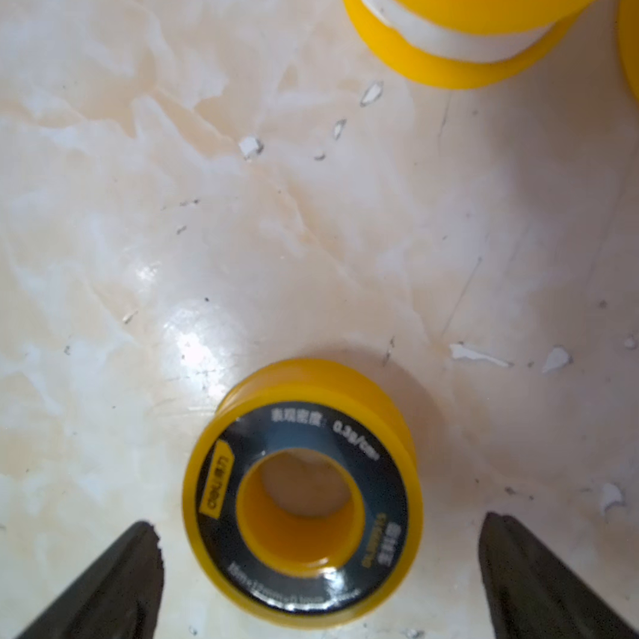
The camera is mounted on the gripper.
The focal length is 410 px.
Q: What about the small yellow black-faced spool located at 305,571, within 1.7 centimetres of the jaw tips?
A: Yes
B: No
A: A: Yes
